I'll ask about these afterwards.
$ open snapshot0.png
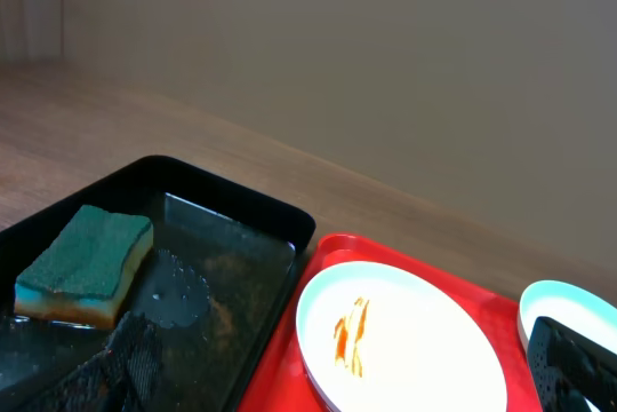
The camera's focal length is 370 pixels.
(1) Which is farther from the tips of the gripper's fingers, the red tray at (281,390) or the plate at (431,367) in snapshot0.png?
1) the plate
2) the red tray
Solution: 1) the plate
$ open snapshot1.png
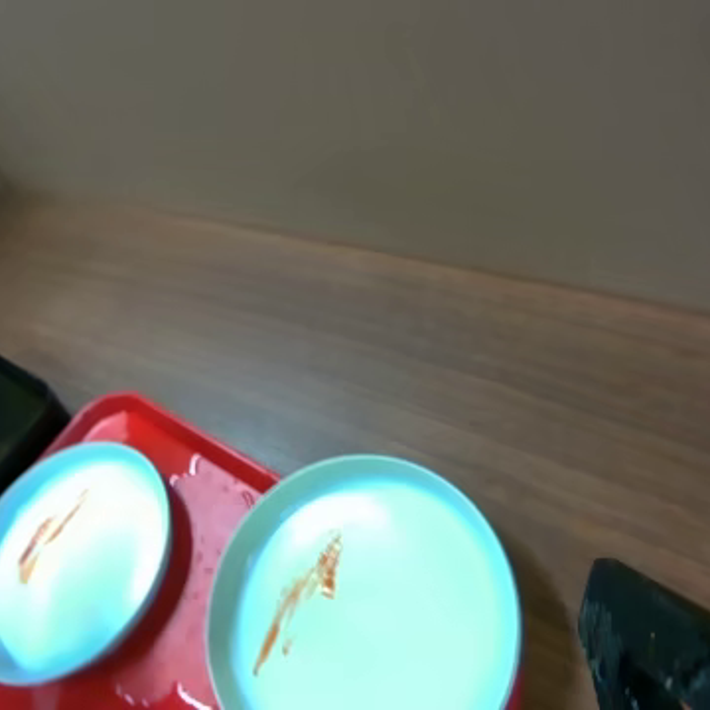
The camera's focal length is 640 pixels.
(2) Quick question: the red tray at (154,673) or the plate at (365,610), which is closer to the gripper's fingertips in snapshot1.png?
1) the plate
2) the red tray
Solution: 1) the plate
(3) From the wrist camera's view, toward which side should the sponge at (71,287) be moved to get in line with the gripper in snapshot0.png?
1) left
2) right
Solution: 2) right
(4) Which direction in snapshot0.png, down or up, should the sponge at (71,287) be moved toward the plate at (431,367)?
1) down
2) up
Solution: 1) down
